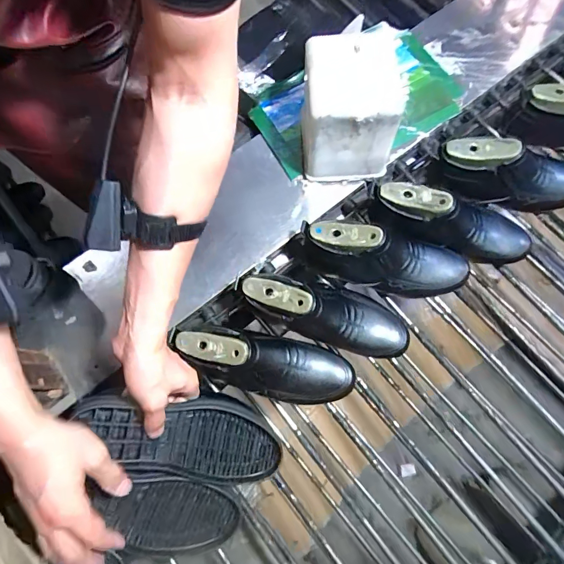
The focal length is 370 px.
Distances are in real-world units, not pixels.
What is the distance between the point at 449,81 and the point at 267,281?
1.818 feet

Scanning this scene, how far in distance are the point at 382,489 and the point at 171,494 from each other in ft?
2.769

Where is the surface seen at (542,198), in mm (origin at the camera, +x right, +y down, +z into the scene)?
(453, -145, 640)

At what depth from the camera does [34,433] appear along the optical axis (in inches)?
13.61

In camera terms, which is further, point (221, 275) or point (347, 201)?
point (347, 201)

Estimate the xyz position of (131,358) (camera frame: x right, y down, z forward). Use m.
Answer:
(-0.169, 0.086, 0.413)

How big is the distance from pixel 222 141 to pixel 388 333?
1.295 feet

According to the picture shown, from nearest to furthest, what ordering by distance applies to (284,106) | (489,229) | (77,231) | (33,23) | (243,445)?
(33,23)
(243,445)
(489,229)
(284,106)
(77,231)

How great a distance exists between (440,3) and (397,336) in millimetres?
1494

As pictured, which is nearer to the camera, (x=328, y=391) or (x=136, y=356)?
(x=136, y=356)

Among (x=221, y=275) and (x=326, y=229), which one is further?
(x=221, y=275)

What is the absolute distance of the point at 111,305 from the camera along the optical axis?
62.7 centimetres

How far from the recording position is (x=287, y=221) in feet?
2.152

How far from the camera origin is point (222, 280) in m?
0.635

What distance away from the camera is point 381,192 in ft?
1.981

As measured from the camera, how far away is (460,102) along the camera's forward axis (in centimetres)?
71.8

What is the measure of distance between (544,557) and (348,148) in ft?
3.032

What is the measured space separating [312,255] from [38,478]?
49.6 centimetres

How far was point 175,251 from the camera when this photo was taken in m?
0.396

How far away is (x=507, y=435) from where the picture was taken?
3.399 ft

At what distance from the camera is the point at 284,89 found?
748mm

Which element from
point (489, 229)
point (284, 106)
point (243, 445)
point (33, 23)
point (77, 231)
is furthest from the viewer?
point (77, 231)

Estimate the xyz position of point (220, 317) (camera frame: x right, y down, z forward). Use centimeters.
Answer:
(-10.9, 6.2, 64.8)
